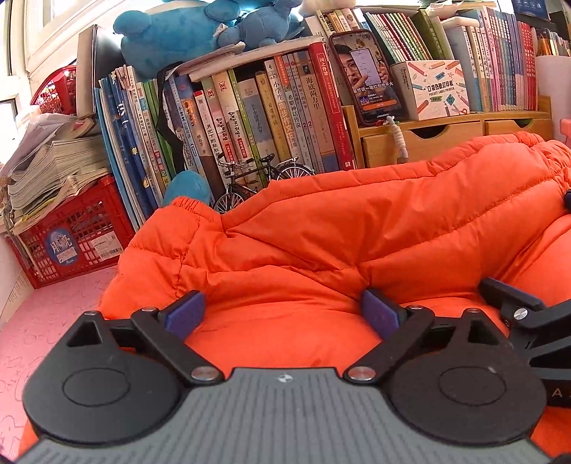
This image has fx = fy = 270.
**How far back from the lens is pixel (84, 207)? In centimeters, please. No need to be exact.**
34 cm

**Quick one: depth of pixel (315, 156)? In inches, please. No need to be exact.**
16 in

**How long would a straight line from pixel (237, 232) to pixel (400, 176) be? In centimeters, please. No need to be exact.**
11 cm

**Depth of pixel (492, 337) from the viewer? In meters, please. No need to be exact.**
0.06 m

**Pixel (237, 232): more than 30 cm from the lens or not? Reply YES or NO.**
NO

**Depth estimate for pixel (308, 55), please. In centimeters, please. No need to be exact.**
33 cm

